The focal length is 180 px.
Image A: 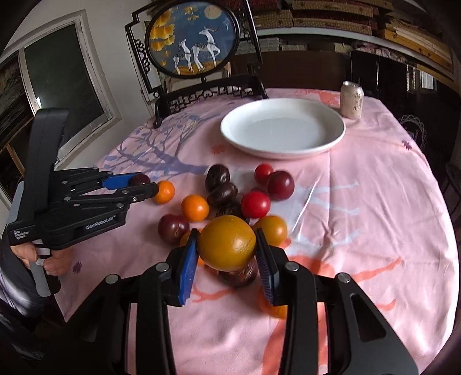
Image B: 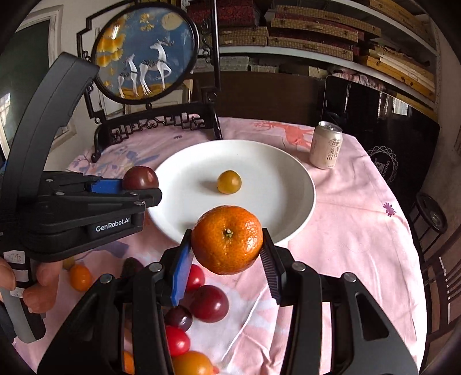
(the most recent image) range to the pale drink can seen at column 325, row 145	30.7 cm
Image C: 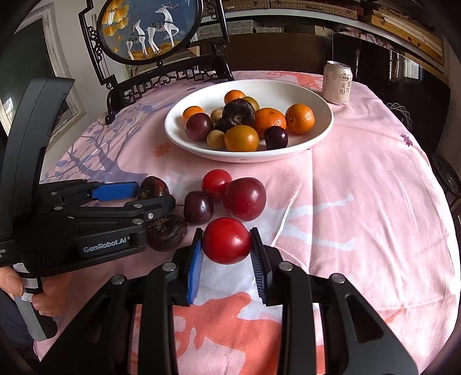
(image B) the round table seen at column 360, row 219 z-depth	22.5 cm
